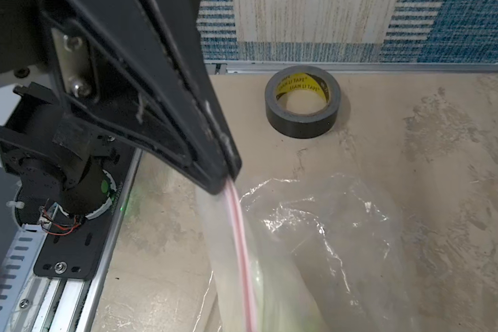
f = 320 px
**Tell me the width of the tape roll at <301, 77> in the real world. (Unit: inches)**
Roughly 4.0 inches

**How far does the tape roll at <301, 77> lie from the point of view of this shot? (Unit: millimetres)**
Roughly 472 millimetres

